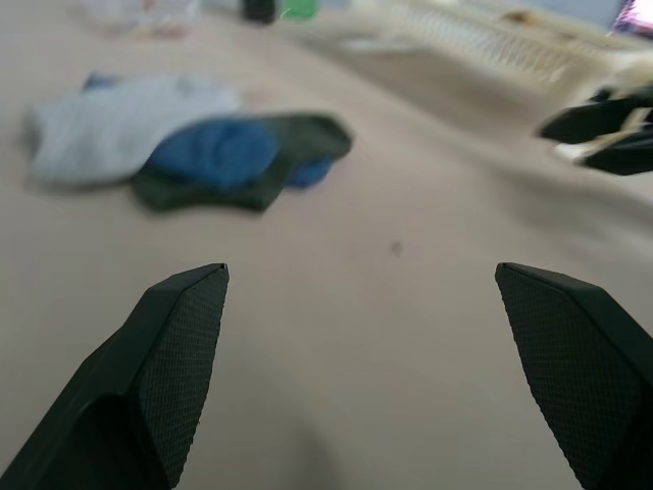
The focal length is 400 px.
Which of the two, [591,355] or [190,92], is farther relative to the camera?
[190,92]

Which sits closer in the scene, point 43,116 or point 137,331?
point 137,331

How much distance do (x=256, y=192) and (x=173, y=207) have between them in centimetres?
5.0

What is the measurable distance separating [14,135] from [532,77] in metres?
0.43

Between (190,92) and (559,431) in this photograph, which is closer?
(559,431)

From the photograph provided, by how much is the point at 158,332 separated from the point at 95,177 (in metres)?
0.20

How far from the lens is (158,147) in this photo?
0.819 ft

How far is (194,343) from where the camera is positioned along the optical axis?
7.8 centimetres

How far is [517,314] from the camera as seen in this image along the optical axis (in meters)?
0.09

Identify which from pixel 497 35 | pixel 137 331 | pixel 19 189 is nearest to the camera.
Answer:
pixel 137 331

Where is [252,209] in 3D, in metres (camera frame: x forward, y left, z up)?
(0.244, 0.046, 0.025)

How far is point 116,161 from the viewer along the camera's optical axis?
0.770 ft

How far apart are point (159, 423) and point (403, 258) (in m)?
0.18

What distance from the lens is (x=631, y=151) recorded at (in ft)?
0.83

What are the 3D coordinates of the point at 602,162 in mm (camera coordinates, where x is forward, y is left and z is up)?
(270, -188, 61)

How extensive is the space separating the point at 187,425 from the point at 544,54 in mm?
415

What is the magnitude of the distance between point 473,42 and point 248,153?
0.29 meters

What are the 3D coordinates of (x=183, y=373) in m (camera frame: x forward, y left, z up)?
(0.072, 0.026, -0.022)

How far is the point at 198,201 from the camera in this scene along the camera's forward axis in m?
0.24

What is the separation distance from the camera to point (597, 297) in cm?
7.3

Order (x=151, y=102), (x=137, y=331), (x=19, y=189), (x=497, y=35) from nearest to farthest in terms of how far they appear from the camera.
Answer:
(x=137, y=331) < (x=19, y=189) < (x=151, y=102) < (x=497, y=35)

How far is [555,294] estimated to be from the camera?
0.249 feet

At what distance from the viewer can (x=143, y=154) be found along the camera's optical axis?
0.797 ft
